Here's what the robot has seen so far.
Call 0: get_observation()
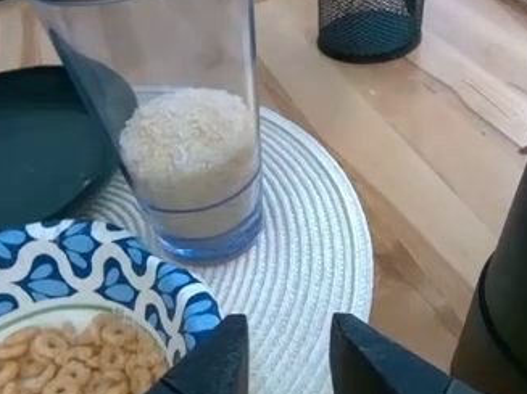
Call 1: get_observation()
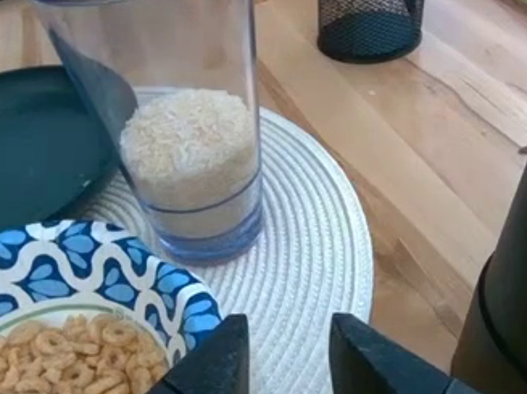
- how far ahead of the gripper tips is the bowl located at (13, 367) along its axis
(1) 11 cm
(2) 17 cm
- (1) 11 cm
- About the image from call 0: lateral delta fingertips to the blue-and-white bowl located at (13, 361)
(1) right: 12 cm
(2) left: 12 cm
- (2) left: 12 cm
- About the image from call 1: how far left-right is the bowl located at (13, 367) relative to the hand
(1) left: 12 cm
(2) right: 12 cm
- (1) left: 12 cm
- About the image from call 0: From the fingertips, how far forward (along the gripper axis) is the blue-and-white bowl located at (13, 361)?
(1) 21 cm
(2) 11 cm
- (2) 11 cm
